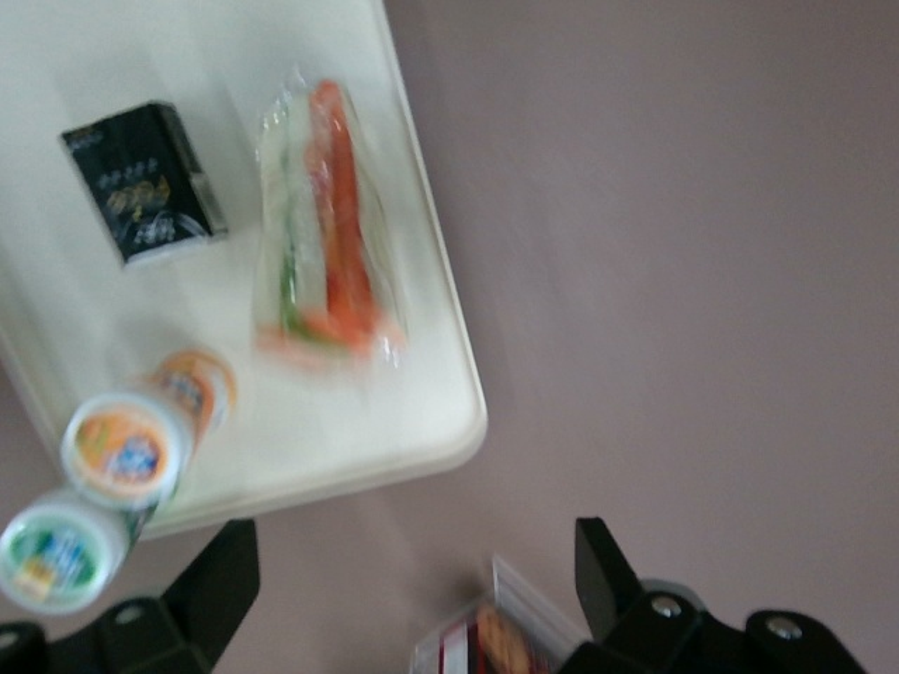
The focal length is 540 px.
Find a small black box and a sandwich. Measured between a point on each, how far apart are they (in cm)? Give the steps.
Small black box: at (141, 183), depth: about 27.5 cm
Sandwich: at (325, 226), depth: about 25.8 cm
Offset across the image: about 10.2 cm
Depth offset = 27.5 - 25.8 = 1.7 cm
Distance = sqrt(offset across the image^2 + depth offset^2) = sqrt(10.2^2 + 1.7^2) = 10.3 cm
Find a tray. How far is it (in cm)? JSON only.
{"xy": [422, 407], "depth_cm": 34.2}
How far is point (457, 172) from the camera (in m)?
0.305
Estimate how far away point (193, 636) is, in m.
0.105
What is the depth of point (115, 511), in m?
0.285
